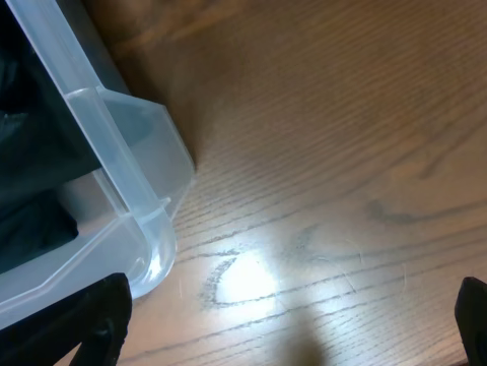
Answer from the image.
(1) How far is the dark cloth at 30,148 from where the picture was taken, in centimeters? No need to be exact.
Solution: 20
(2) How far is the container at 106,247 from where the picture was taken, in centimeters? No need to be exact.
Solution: 28
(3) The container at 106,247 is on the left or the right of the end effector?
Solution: left
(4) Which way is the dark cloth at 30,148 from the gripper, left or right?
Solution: left
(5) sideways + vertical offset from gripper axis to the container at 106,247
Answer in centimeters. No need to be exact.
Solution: left: 16 / down: 10
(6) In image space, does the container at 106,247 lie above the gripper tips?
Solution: yes
